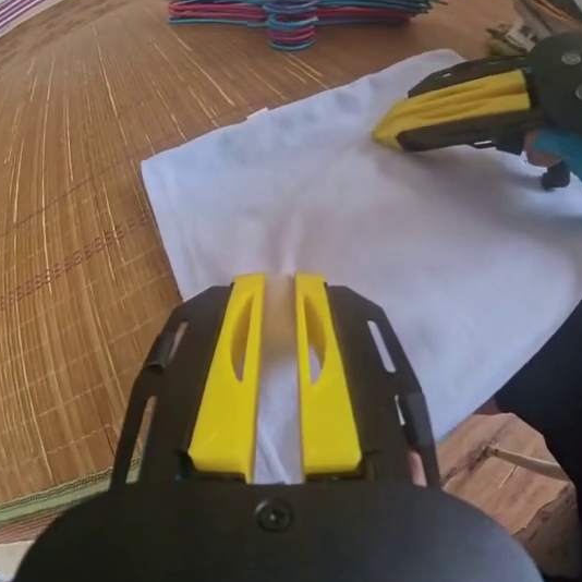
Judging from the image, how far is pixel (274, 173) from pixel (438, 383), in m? 0.212 m
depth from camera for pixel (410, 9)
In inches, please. 16.4 in
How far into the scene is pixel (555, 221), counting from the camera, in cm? 22.7 cm
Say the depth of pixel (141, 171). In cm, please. 30.0 cm
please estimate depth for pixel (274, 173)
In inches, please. 10.3 in
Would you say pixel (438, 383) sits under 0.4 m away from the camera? yes
